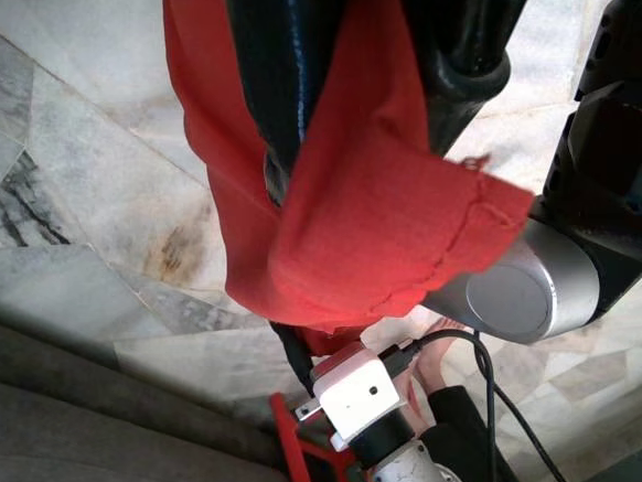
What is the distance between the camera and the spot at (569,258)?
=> 28.3 centimeters
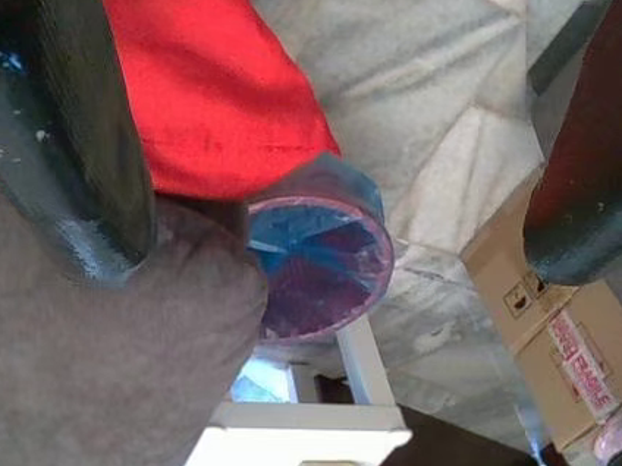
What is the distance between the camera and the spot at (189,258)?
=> 33.1 centimeters
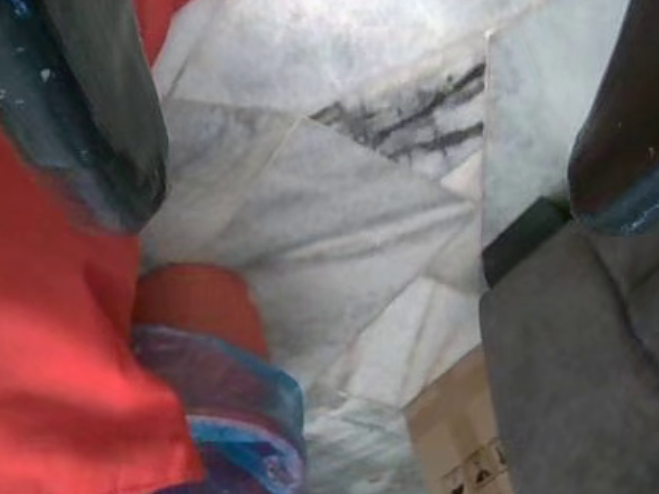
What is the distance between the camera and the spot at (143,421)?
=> 38.2 centimeters
